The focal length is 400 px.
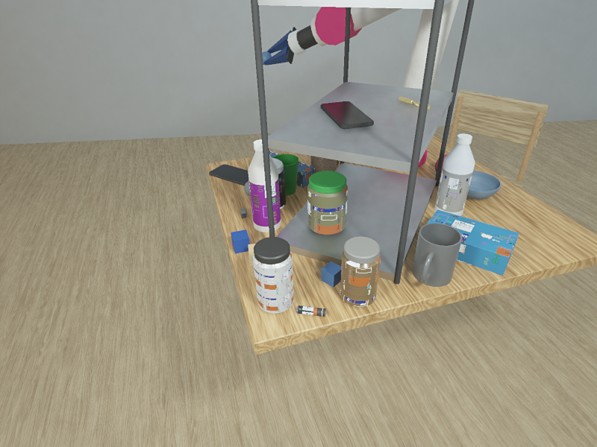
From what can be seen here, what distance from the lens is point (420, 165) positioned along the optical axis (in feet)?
3.830

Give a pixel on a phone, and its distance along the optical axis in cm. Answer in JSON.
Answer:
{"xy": [230, 174], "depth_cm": 114.1}

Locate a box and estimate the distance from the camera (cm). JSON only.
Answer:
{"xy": [480, 241], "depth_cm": 78.6}

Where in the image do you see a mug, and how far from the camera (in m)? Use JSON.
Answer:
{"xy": [436, 254], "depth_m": 0.709}

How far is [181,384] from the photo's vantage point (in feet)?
5.320

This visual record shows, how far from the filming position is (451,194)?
2.992 feet

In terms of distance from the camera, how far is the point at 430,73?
542 mm

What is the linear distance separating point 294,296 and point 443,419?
1088mm

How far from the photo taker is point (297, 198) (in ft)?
3.398

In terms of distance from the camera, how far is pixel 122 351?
69.49 inches

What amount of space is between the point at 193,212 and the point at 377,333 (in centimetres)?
152.1

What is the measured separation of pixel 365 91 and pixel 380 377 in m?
1.173

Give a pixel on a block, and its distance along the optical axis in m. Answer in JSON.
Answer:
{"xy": [331, 274], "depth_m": 0.741}

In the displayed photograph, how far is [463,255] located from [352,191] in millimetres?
330

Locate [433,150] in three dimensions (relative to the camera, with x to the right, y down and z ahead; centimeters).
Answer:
(42.8, -23.1, 126.4)

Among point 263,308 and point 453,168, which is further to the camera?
point 453,168

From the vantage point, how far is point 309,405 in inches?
60.24

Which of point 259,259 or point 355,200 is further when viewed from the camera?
point 355,200

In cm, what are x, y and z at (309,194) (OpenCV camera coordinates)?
(2.3, -6.2, 83.2)

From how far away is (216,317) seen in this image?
6.288 feet

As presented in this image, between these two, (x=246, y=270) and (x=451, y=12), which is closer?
(x=246, y=270)
